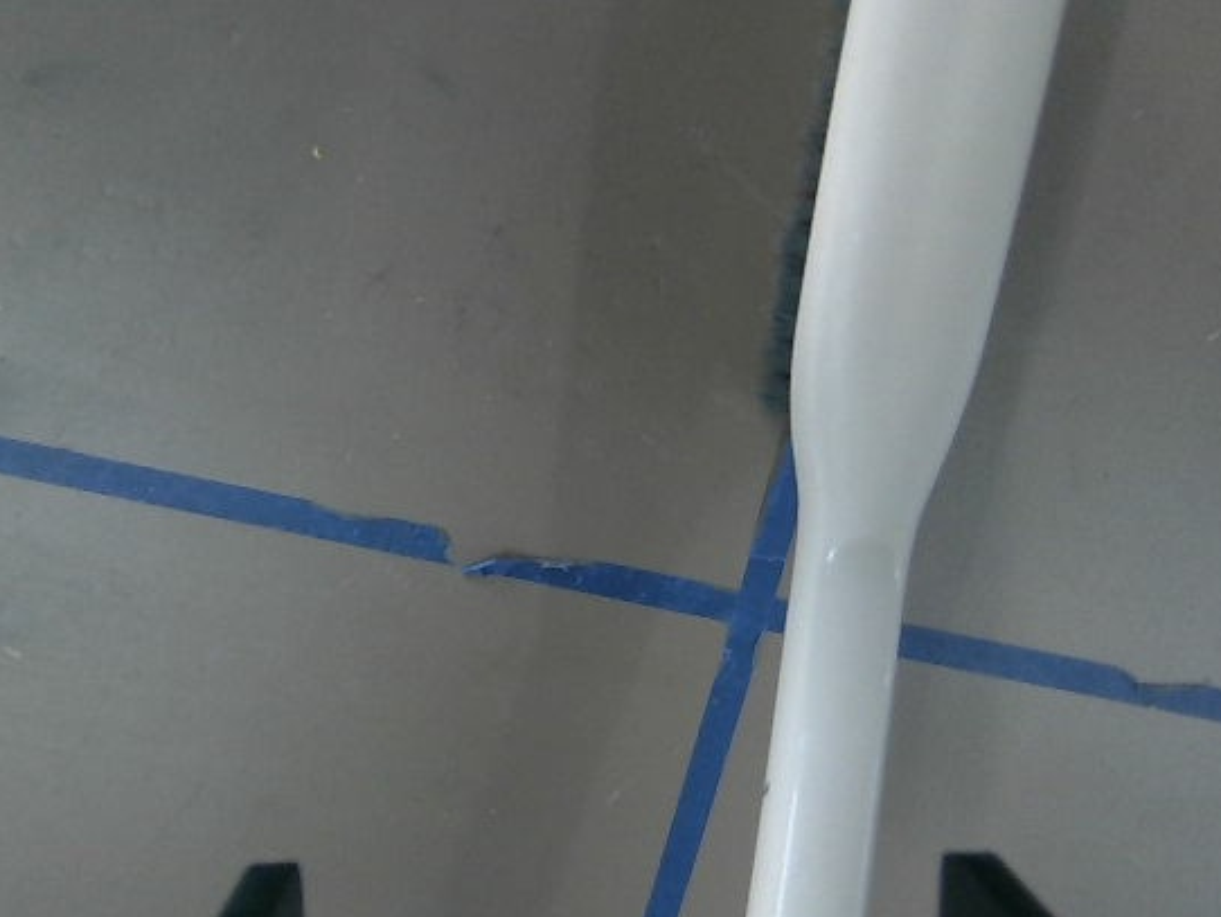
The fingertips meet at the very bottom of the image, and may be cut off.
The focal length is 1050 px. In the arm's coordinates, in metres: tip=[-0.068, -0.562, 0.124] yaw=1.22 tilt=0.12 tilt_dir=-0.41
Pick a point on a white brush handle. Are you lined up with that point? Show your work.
White brush handle: at (947, 52)
Where the gripper would land: (588, 612)
Gap right in the image ≈ 0.067 m
Gap up in the image ≈ 0.130 m
Image right, in the arm's axes = (cos(yaw), sin(yaw)) = (cos(1.22), sin(1.22)) = (0.344, 0.939)
Image up, in the arm's axes = (-sin(yaw), cos(yaw)) = (-0.939, 0.344)
Move = gap right · image right + gap up · image up = 0.067 · (0.344, 0.939) + 0.130 · (-0.939, 0.344) = (-0.099, 0.108) m
Goal = tip + move = (-0.068, -0.562) + (-0.099, 0.108) = (-0.167, -0.454) m
Distance to move = √((-0.099)² + 0.108²) = 0.147 m
Lined up (within 0.02 m)? 0.147 ≥ 0.02, so no
